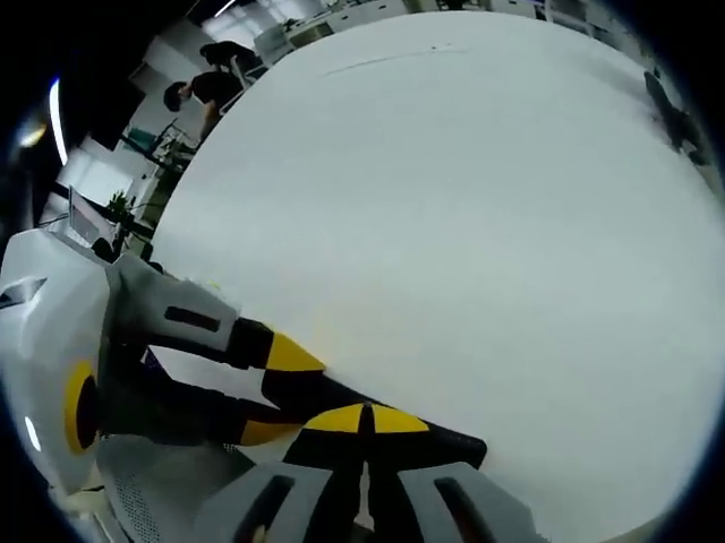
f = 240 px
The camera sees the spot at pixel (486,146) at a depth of 15.0 centimetres.
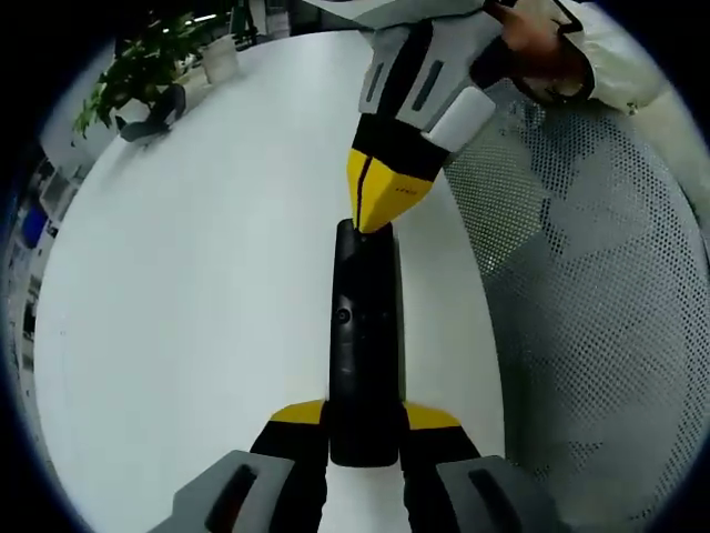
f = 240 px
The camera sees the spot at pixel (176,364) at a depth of 12.5 centimetres.
